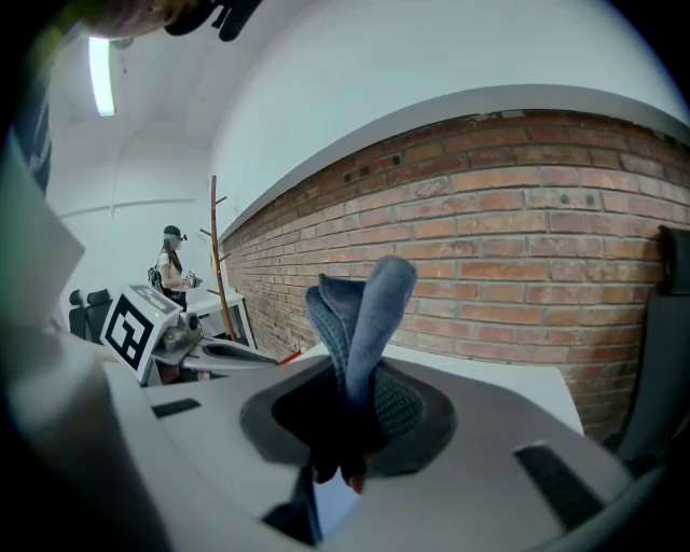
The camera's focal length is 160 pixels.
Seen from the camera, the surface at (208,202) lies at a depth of 1848 millimetres.
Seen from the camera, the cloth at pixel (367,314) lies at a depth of 99 millimetres.
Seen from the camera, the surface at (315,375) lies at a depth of 75 millimetres.
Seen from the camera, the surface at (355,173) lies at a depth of 534 millimetres.
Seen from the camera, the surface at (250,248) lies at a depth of 1251 millimetres.
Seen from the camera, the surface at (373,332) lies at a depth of 94 millimetres.
